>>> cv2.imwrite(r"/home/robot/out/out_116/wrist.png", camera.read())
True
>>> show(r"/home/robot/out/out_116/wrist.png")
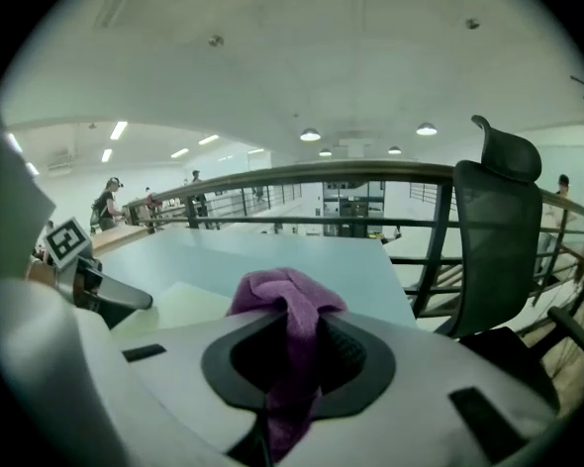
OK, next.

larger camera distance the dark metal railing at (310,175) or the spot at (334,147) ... The spot at (334,147)
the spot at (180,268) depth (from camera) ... 389 mm
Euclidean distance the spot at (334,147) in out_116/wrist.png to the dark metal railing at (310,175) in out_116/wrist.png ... 5979 mm
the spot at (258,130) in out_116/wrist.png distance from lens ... 3501 mm
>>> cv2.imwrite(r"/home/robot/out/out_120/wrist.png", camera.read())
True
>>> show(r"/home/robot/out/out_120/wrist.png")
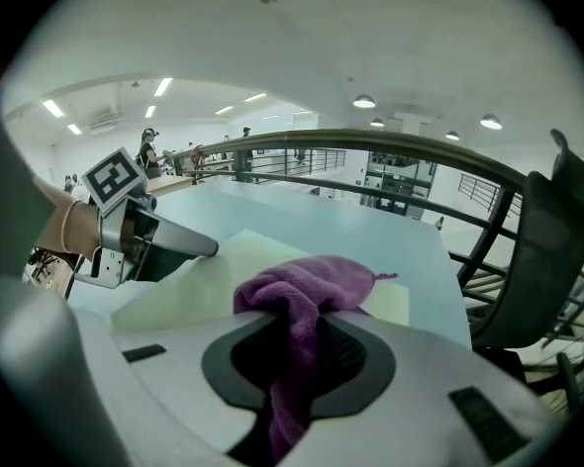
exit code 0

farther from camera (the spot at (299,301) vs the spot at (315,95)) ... The spot at (315,95)
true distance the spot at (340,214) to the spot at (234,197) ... 426 mm
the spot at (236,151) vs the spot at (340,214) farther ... The spot at (236,151)
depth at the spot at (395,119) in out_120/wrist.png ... 3708 mm
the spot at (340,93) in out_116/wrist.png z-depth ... 2874 mm
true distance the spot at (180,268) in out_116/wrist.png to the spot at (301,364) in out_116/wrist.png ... 458 mm
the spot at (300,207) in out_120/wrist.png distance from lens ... 484 mm
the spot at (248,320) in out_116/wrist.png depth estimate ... 77 mm
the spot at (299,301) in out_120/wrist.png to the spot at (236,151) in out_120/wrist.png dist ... 1083 mm
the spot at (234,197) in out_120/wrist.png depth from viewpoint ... 591 mm
